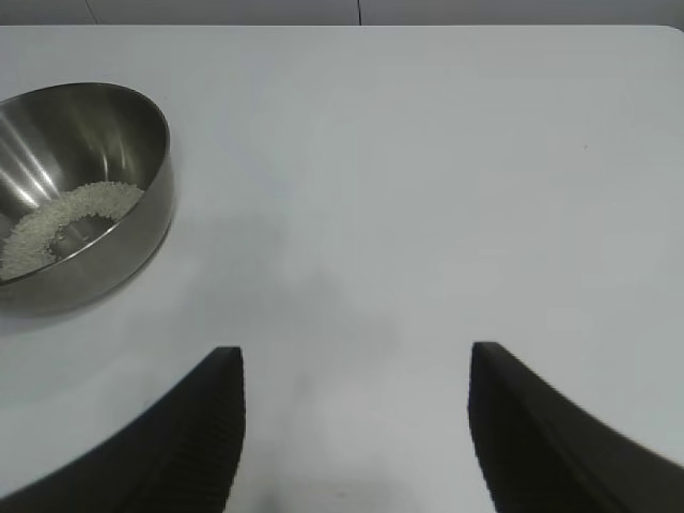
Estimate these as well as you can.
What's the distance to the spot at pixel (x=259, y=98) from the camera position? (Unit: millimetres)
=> 506 millimetres
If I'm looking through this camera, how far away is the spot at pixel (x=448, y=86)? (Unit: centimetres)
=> 50.1 centimetres
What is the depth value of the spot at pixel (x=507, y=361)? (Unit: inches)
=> 4.2 inches
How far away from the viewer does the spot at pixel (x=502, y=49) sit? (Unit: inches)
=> 21.2 inches
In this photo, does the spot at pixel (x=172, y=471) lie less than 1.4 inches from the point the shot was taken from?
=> no
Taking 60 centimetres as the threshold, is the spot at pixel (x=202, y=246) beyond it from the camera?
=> no
